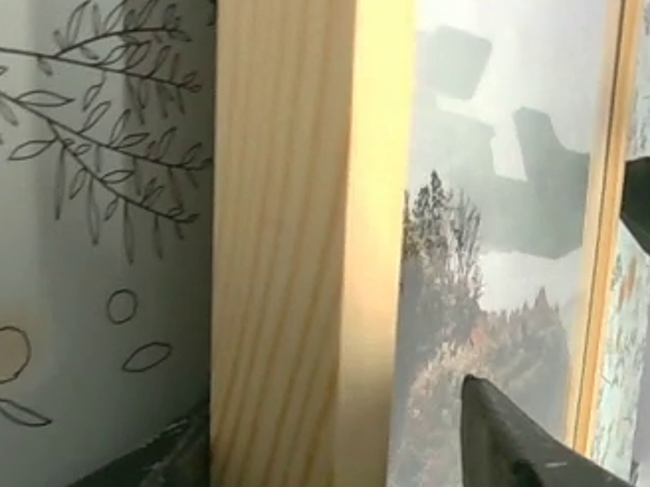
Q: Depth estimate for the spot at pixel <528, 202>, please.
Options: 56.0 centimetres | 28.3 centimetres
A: 28.3 centimetres
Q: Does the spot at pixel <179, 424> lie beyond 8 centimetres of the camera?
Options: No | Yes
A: Yes
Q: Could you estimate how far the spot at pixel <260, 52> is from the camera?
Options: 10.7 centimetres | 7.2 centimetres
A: 10.7 centimetres
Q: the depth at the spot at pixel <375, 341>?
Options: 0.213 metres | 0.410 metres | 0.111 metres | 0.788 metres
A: 0.111 metres
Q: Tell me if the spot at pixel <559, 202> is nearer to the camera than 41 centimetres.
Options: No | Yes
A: Yes
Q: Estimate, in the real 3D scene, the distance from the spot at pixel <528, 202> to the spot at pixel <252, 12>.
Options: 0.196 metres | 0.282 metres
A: 0.196 metres
